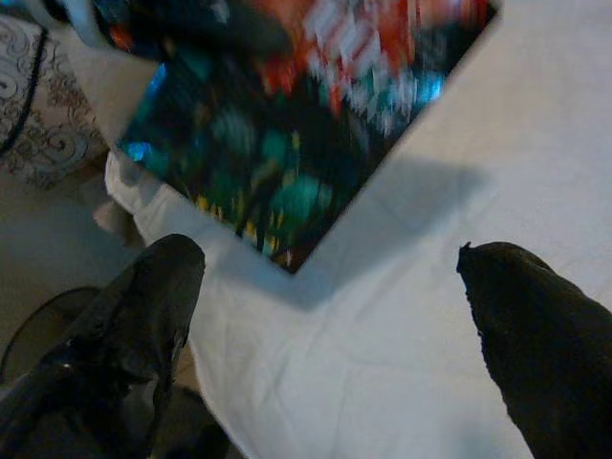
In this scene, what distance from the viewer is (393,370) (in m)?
0.243

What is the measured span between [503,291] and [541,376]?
0.062 feet

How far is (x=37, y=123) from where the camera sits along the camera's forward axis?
1.616 ft

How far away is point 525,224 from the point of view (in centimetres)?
28.3

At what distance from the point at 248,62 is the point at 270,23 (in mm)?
25

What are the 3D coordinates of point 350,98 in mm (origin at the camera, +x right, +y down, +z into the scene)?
(29, -78, 228)

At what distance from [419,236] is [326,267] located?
0.251ft

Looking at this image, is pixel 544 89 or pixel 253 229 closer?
pixel 253 229

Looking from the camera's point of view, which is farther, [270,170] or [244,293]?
[244,293]

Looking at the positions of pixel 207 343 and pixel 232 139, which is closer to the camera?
pixel 232 139

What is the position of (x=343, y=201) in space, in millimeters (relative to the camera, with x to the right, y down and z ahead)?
(26, -17, 241)

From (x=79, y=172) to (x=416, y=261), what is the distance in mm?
501

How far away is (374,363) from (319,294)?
2.59 inches

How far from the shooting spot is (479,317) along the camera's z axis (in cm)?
9.4

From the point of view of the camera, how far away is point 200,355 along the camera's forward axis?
12.82 inches

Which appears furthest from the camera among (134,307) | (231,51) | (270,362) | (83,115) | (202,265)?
(83,115)

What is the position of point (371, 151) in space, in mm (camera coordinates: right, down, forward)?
(42, -47, 234)

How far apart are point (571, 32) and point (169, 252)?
0.526 meters

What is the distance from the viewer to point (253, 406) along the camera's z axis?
0.889 ft

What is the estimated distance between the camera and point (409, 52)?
0.222 m

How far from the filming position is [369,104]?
22.8 cm

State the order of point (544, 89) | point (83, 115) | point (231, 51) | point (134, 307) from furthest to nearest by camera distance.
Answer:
point (83, 115)
point (544, 89)
point (231, 51)
point (134, 307)

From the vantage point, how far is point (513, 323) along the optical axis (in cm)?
7.8
